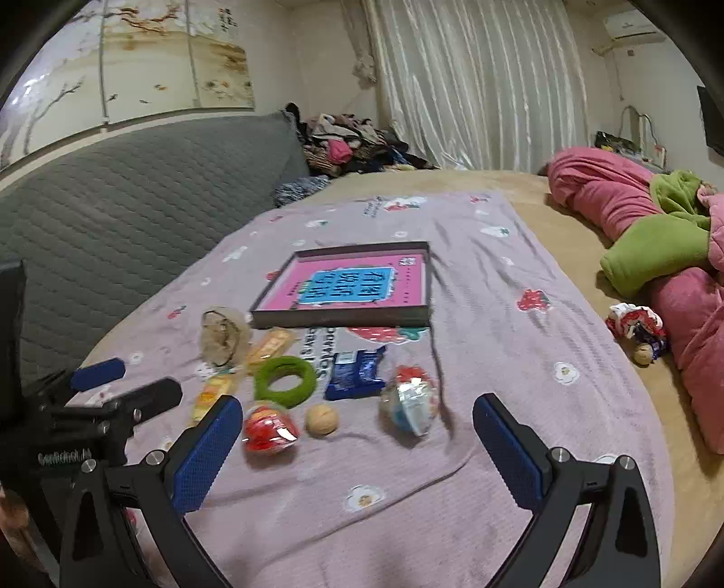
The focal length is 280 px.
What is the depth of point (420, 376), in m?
0.254
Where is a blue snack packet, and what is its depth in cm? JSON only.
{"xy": [355, 373], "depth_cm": 30.3}
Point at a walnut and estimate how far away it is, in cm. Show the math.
Pixel: (322, 419)
Edges: (304, 420), (339, 420)
Size in pixels = 339 − 304 = 35 px
Real size ≈ 3.5 cm
Depth = focal length × real size ÷ size in pixels = 280 × 3.5 ÷ 35 = 28.0 cm
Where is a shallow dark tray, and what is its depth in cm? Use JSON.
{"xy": [340, 320], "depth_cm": 42.6}
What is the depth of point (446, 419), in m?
0.259
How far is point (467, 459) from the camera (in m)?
0.216
